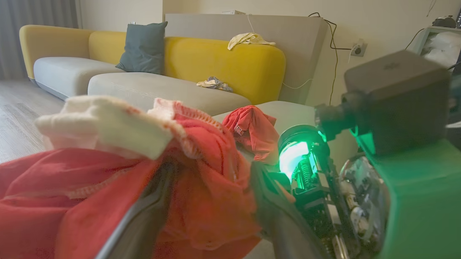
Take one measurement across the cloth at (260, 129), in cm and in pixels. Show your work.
Physical size ≈ 10.9 cm
Edges: (243, 147), (274, 117)
Apparent size = √((274 − 243)² + (147 − 117)²) = 43 px
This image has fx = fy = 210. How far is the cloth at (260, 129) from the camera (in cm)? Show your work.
Distance from the camera = focal length × physical size ÷ apparent size = 210 × 10.9 ÷ 43 = 53.2 cm
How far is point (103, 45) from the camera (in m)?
2.26
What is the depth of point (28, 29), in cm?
203.2
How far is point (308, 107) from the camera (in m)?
1.19
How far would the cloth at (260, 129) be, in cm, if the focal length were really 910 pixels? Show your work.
Distance from the camera = focal length × physical size ÷ apparent size = 910 × 10.9 ÷ 43 = 230.7 cm
